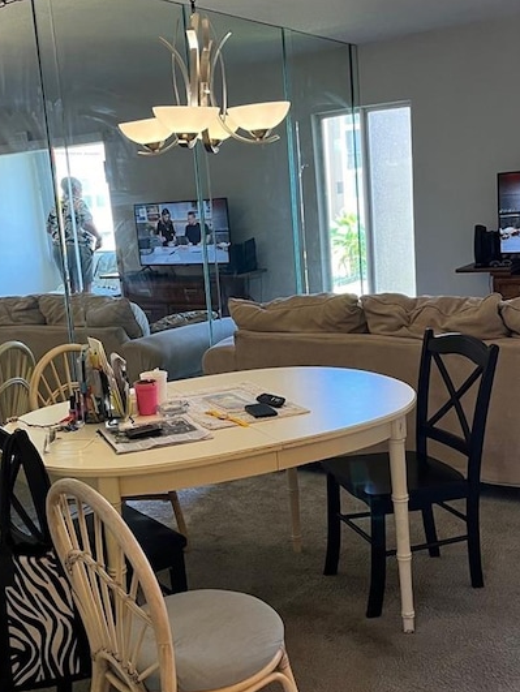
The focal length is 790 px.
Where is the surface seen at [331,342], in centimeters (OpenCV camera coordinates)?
(32, -2, 355)

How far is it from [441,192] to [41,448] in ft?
16.3

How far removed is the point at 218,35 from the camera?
16.9ft

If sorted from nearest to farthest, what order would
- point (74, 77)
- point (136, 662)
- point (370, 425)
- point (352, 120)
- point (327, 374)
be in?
point (136, 662)
point (370, 425)
point (327, 374)
point (74, 77)
point (352, 120)

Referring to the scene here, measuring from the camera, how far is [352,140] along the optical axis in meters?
6.73

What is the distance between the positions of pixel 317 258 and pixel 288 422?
438 centimetres

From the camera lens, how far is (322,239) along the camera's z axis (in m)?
6.53

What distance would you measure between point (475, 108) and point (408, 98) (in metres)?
0.56

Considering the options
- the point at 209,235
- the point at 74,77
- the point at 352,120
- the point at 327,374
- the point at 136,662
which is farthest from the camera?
the point at 352,120

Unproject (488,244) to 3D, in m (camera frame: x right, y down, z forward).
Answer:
(1.72, -0.77, 6.01)

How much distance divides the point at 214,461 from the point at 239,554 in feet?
3.61

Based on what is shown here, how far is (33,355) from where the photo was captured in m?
4.01

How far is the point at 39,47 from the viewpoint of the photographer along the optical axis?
3.82 meters

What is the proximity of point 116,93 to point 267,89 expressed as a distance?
1858 mm

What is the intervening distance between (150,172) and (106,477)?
10.6 feet

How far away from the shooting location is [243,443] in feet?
6.78

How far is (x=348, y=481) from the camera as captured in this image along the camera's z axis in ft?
8.31

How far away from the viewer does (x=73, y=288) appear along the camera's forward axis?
4.06 meters

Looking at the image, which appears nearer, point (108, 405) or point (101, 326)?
point (108, 405)

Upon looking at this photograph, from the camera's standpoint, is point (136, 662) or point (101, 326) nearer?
point (136, 662)

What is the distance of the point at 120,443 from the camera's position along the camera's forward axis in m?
2.12

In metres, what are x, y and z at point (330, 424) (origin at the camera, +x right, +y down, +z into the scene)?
(0.19, 0.22, 2.20)

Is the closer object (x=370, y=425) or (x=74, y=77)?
(x=370, y=425)
